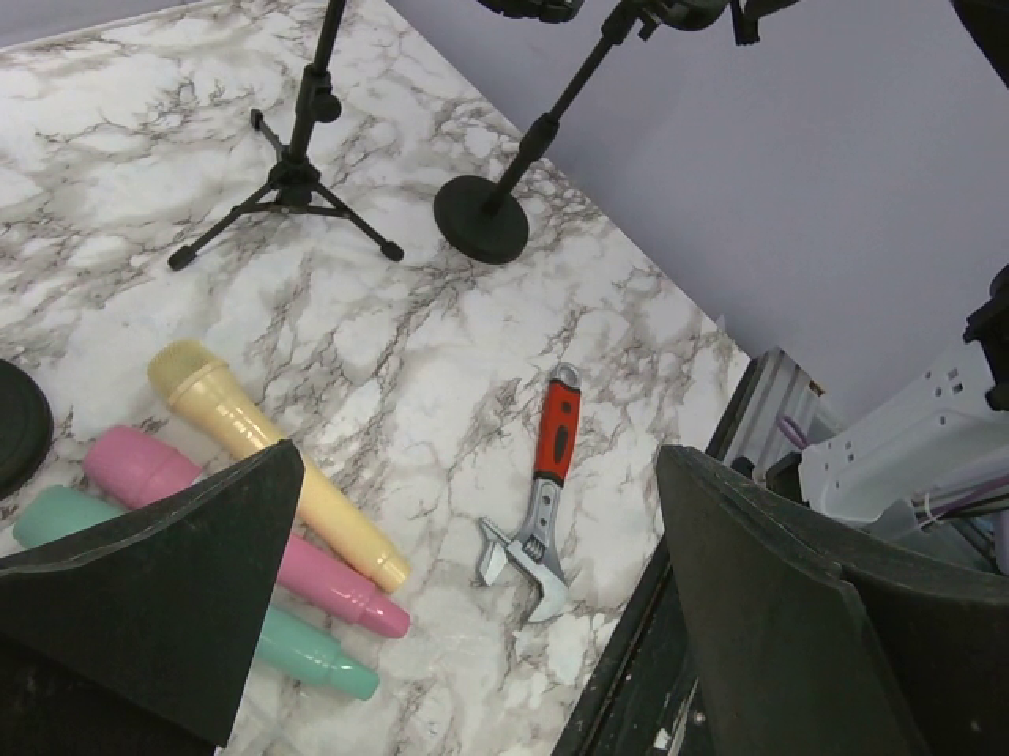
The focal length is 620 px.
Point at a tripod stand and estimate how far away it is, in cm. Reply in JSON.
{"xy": [295, 181], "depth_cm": 51.0}
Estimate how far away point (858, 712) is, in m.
0.068
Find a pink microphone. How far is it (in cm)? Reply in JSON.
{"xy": [128, 463], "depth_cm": 37.8}
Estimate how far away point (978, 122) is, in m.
0.576
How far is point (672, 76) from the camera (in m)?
0.693
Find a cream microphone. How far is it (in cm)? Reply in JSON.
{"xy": [194, 381], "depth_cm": 41.3}
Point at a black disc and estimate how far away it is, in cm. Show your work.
Position in the image: (484, 237)
Opposite edges: (440, 189), (520, 250)
Size in the image = √((520 − 440)² + (250 − 189)²) = 101 px
Real size ≈ 10.7 cm
Distance from the camera = focal length × real size / size in the image = 620 × 10.7 / 101 = 65.7 cm
